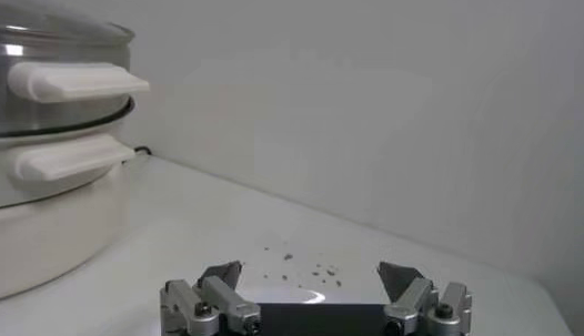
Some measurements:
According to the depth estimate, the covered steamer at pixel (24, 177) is 10 in from the camera.
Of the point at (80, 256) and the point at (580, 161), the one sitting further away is the point at (580, 161).
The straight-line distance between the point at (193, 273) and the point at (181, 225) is 4 in.
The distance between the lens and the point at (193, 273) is 15 in.
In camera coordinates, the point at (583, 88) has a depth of 16 in.
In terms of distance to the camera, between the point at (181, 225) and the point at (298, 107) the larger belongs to the point at (298, 107).
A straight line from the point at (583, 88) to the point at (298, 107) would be 14 in long.
